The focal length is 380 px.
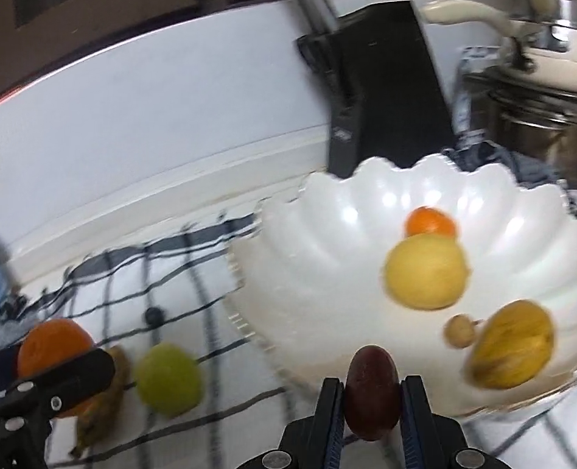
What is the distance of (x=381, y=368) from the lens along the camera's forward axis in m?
0.112

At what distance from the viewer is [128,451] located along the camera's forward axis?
0.708ft

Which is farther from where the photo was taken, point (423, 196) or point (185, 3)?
point (185, 3)

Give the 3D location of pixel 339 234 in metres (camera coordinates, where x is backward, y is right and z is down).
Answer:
(-0.345, 0.047, 0.000)

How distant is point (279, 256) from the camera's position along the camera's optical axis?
0.305 metres

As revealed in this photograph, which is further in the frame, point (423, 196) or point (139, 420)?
point (423, 196)

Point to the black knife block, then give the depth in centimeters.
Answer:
[387, 81], 38.9 centimeters

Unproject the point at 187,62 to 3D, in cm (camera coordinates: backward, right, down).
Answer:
(-43.1, -13.6, -21.8)

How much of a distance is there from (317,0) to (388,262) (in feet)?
0.903

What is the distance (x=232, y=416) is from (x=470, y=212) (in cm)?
27.2

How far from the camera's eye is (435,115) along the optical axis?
429mm

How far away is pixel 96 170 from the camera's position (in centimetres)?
45.6

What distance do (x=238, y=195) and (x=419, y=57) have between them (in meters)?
0.293

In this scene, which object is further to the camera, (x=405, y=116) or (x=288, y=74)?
(x=288, y=74)

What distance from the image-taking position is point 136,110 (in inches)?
17.31

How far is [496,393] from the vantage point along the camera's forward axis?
6.76 inches

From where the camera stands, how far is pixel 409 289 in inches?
9.90

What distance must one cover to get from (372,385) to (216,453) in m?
0.155
